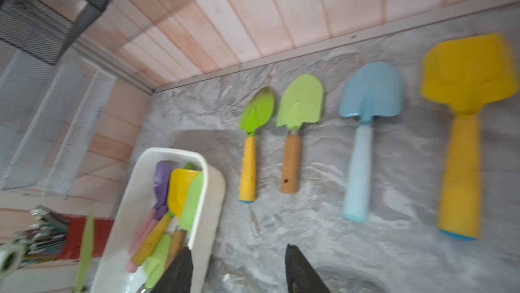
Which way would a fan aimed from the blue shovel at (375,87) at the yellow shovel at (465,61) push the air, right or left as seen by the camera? right
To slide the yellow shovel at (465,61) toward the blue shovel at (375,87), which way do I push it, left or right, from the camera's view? left
